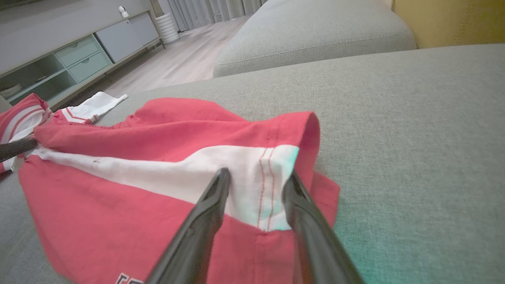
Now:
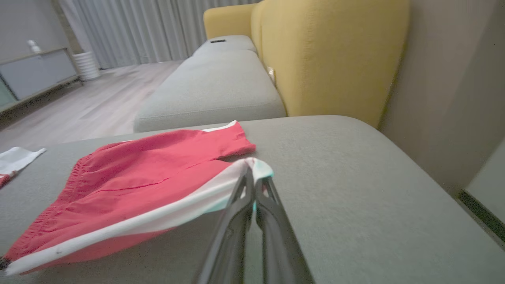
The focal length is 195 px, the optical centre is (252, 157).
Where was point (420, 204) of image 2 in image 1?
out of view
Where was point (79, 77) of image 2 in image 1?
[161, 40]
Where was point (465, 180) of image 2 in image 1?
out of view
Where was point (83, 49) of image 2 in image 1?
[163, 12]
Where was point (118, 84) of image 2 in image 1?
[194, 44]
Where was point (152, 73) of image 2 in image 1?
[226, 30]
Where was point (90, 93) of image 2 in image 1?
[171, 54]
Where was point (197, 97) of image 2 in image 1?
[289, 33]
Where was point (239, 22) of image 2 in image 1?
out of view
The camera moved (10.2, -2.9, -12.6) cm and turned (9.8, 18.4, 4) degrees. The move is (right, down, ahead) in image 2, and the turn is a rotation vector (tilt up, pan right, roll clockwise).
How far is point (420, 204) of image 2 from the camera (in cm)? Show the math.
Same point in image 1: out of view, so can't triangulate
Estimated depth: about 26.5 cm
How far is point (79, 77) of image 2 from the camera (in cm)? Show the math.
Same point in image 1: (161, 40)
Lens distortion: too large to triangulate
Estimated depth: about 261.6 cm
